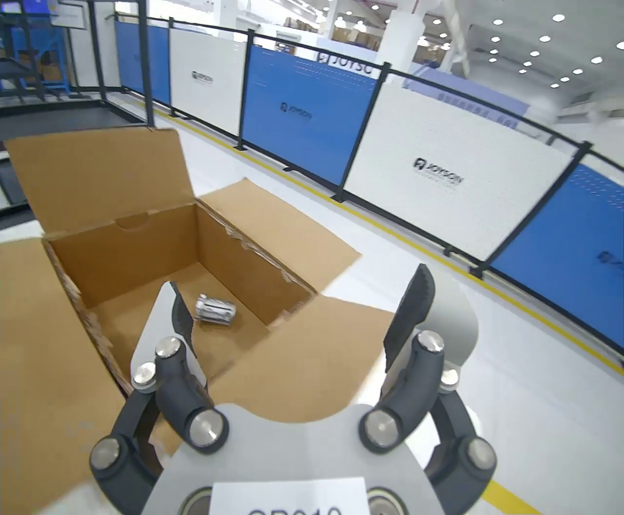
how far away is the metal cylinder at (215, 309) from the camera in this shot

39.9 cm

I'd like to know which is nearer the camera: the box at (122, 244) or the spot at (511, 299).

the box at (122, 244)

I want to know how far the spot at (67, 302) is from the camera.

23.2 cm

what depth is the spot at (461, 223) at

200.0 cm

